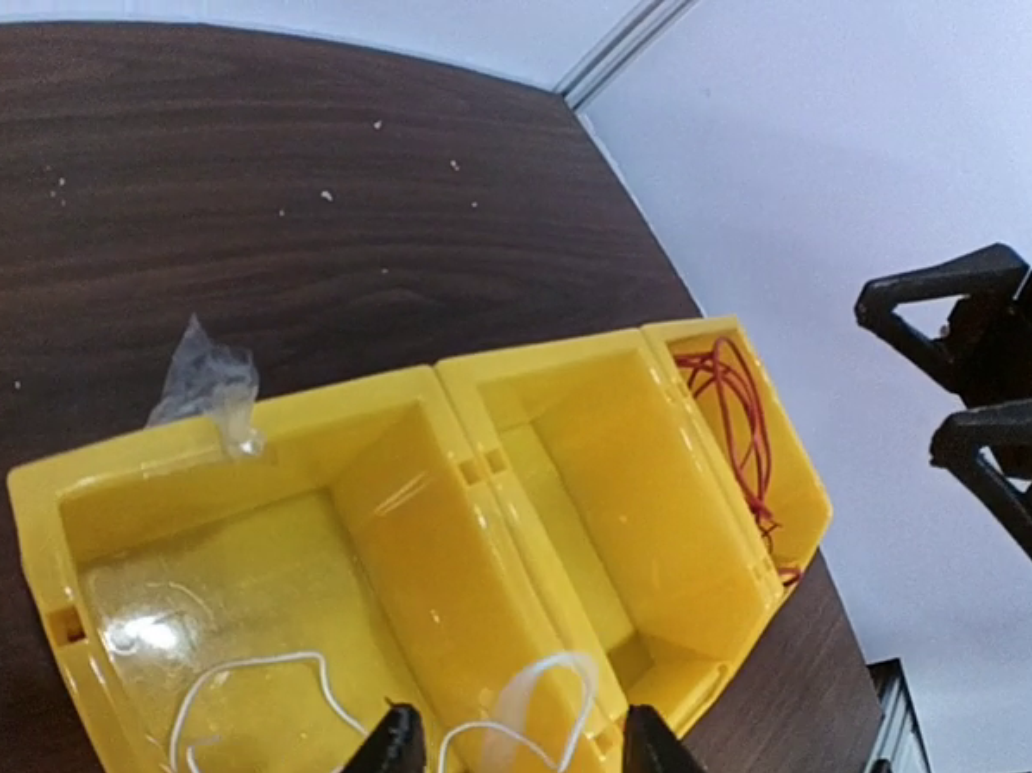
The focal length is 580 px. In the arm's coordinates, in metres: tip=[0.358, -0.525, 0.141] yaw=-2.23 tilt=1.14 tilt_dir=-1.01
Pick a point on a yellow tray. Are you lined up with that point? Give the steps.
Yellow tray: at (354, 544)
Spot straight below the gripper: (315, 740)
Offset right in the image ≈ 0.004 m
Offset up in the image ≈ 0.074 m
Image right, in the arm's axes = (cos(yaw), sin(yaw)) = (cos(-2.23), sin(-2.23)) = (-0.612, -0.790)
Image up, in the arm's axes = (-sin(yaw), cos(yaw)) = (0.790, -0.612)
Move = offset right × image right + offset up × image up = 0.004 × (-0.612, -0.790) + 0.074 × (0.790, -0.612) = (0.056, -0.048) m
Goal = tip + move = (0.358, -0.525) + (0.056, -0.048) = (0.414, -0.573) m
Distance to move = √(0.056² + (-0.048)²) = 0.074 m
Lined up (within 0.02 m)? 0.074 ≥ 0.02, so no
